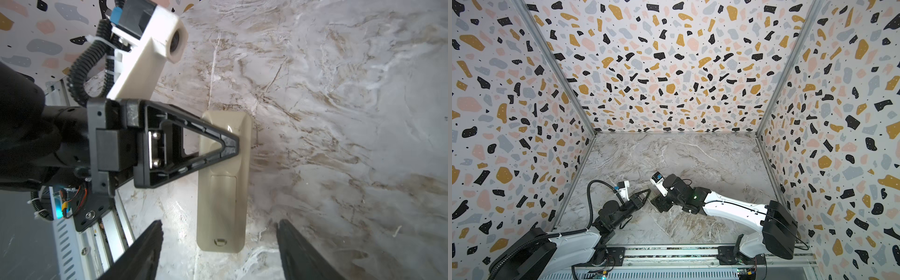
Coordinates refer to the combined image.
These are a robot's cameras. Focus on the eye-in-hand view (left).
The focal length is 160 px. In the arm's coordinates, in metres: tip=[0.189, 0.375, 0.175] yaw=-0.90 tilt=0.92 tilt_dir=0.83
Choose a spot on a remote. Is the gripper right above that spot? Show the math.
Remote: at (223, 206)
Where the gripper would land: (231, 223)
Error right in the image: about -0.007 m
Error up in the image: about 0.014 m
Image right, in the arm's axes = (cos(yaw), sin(yaw)) = (cos(-0.90), sin(-0.90)) = (0.622, -0.783)
Image up, in the arm's axes = (-sin(yaw), cos(yaw)) = (0.783, 0.622)
Move = error right * image right + error up * image up = -0.007 * (0.622, -0.783) + 0.014 * (0.783, 0.622) = (0.007, 0.014) m
Goal = tip + move = (0.189, 0.375) + (0.007, 0.014) = (0.196, 0.389) m
Distance to move = sqrt(0.007^2 + 0.014^2) = 0.016 m
Lined up (within 0.02 m)? 0.016 < 0.02, so yes
